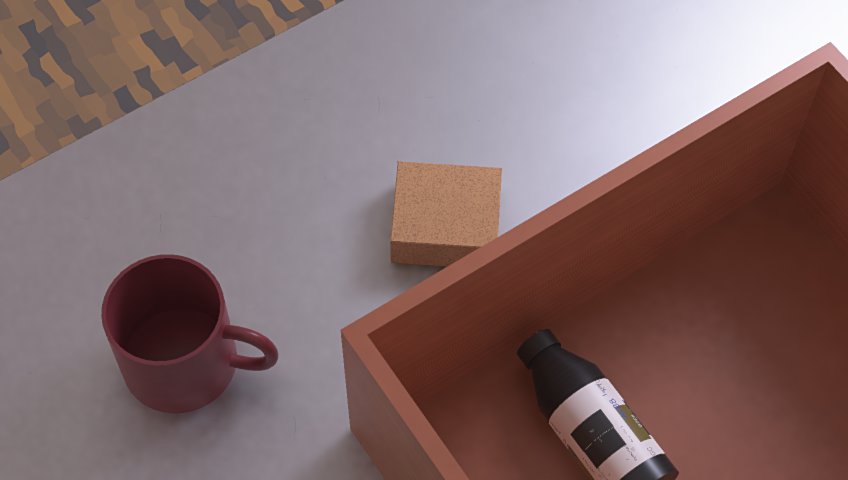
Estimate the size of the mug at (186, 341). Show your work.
True span ≈ 11.6 cm
Edge pixels: (139, 260), (218, 396)
Apparent span = √((218 − 139)² + (396 − 260)²) = 157 px
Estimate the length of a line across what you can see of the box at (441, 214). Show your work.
True span ≈ 7.8 cm
Edge pixels: (393, 211), (498, 218)
Apparent span = √((498 − 393)² + (218 − 211)²) = 105 px
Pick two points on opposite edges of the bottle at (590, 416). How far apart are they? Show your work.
True span ≈ 5.1 cm
Edge pixels: (561, 439), (619, 395)
Apparent span = √((619 − 561)² + (439 − 395)²) = 73 px
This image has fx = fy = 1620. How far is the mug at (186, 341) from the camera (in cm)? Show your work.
Distance from the camera = focal length × true span ÷ apparent span = 1620 × 11.6 ÷ 157 = 119.7 cm
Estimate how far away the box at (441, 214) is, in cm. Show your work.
Distance from the camera = focal length × true span ÷ apparent span = 1620 × 7.8 ÷ 105 = 120.3 cm
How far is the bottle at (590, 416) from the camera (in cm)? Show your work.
Distance from the camera = focal length × true span ÷ apparent span = 1620 × 5.1 ÷ 73 = 113.2 cm
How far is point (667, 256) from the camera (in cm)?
122.9
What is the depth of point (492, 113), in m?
1.292
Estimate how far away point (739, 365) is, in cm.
118.7
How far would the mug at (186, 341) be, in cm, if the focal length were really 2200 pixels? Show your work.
Distance from the camera = focal length × true span ÷ apparent span = 2200 × 11.6 ÷ 157 = 162.5 cm
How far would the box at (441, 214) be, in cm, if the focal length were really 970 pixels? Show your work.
Distance from the camera = focal length × true span ÷ apparent span = 970 × 7.8 ÷ 105 = 72.1 cm
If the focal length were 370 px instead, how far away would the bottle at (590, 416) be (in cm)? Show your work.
Distance from the camera = focal length × true span ÷ apparent span = 370 × 5.1 ÷ 73 = 25.8 cm
